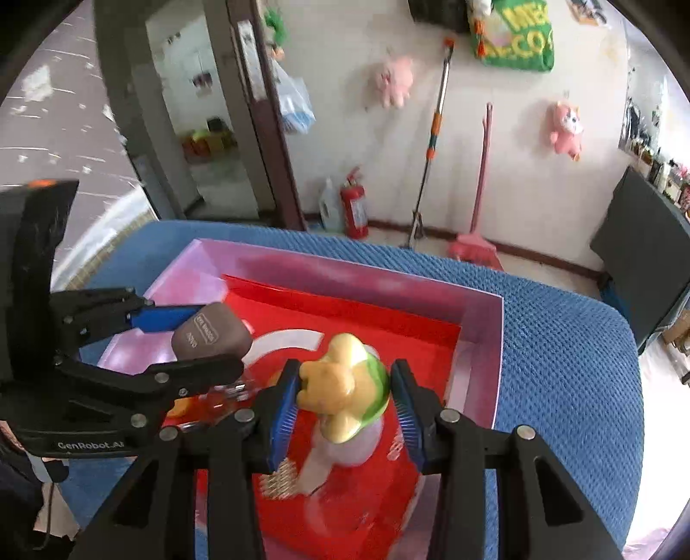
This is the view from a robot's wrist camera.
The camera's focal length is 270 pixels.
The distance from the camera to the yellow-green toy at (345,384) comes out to 0.10 meters.
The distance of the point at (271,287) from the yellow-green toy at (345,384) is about 0.18 meters.
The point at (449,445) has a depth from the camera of 0.07 meters.
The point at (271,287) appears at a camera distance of 0.26 meters.
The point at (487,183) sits 1.04 meters from the camera.
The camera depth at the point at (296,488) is 0.16 meters.
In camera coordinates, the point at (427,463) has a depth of 0.06 meters.
